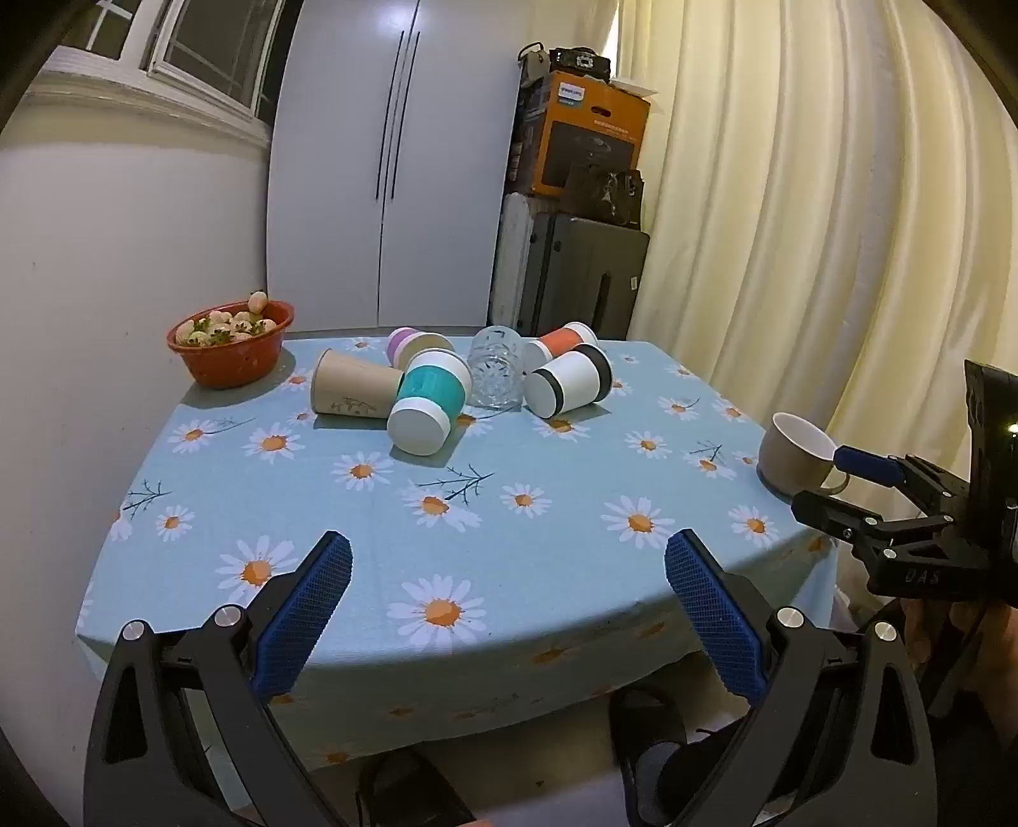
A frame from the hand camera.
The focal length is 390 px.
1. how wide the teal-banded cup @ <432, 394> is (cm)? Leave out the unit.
6.0
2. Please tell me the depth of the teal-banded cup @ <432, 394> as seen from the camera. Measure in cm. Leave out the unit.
34.5
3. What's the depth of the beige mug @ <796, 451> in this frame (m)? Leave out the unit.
0.341
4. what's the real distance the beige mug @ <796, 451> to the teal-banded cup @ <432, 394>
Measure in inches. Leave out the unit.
15.0
